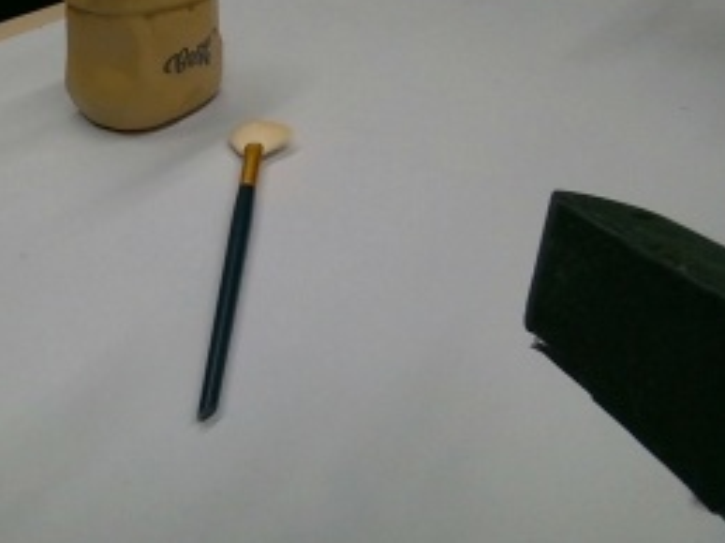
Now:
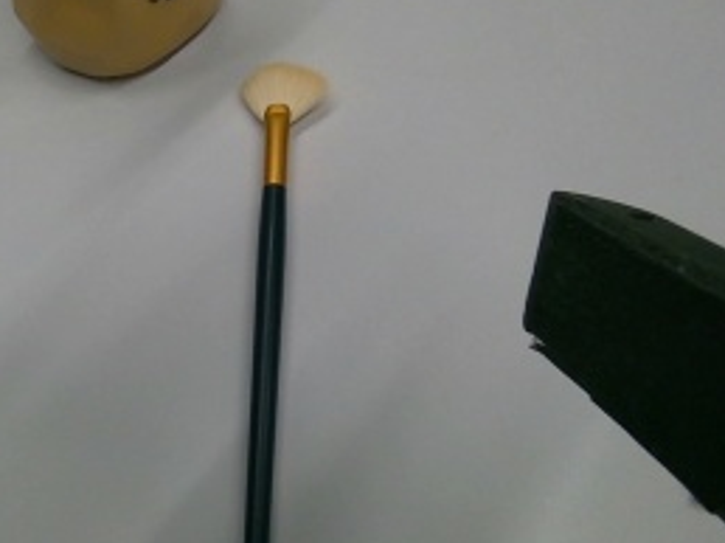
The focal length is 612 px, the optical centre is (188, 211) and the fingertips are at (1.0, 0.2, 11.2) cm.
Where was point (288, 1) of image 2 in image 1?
[269, 91]
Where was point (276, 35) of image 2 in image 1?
[258, 109]
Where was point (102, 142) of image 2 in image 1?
[115, 172]
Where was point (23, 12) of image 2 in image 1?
[72, 81]
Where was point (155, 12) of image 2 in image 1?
[168, 80]
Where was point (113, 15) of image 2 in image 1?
[136, 77]
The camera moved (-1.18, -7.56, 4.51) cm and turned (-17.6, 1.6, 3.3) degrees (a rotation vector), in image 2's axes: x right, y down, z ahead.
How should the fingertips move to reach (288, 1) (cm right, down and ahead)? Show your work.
Same point in image 1: (269, 91)
Lens distortion: small
Corrected for the turn = (269, 91) rotated by (17.6, -1.6, -3.3) degrees = (246, -128)
Parallax in y = -128 − 1 = -129 px
Pixels from centre = -128 − 211 = -339 px
Depth = (focal length × move down − pixels from centre × move ahead) ÷ parallax = (612 × (-7.56) − (-339) × 4.51) ÷ (-129) = (-4626.72 − (-1528.89)) ÷ (-129) = -3097.83 ÷ (-129) = 24.0 cm
Right of the camera = (x − centre x) × depth ÷ focal length = (288 − 188) × 24.0 ÷ 612 = 3.9 cm
Down from the camera = (y − centre y) × depth ÷ focal length = (1 − 211) × 24.0 ÷ 612 = -8.2 cm
From the fingertips = (right, down, depth) − fingertips = (3.9, -8.2, 24.0) − (1.0, 0.2, 11.2) = (2.9, -8.4, 12.8) cm
Would the fingertips close on that exact spot? no
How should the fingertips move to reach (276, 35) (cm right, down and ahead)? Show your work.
Same point in image 1: (258, 109)
Lens distortion: small
Corrected for the turn = (258, 109) rotated by (17.6, -1.6, -3.3) degrees = (235, -105)
Parallax in y = -105 − 35 = -140 px
Pixels from centre = -105 − 211 = -316 px
Depth = (focal length × move down − pixels from centre × move ahead) ÷ parallax = (612 × (-7.56) − (-316) × 4.51) ÷ (-140) = (-4626.72 − (-1425.16)) ÷ (-140) = -3201.56 ÷ (-140) = 22.9 cm
Right of the camera = (x − centre x) × depth ÷ focal length = (276 − 188) × 22.9 ÷ 612 = 3.3 cm
Down from the camera = (y − centre y) × depth ÷ focal length = (35 − 211) × 22.9 ÷ 612 = -6.6 cm
From the fingertips = (right, down, depth) − fingertips = (3.3, -6.6, 22.9) − (1.0, 0.2, 11.2) = (2.3, -6.8, 11.7) cm
Would the fingertips close on that exact spot? no
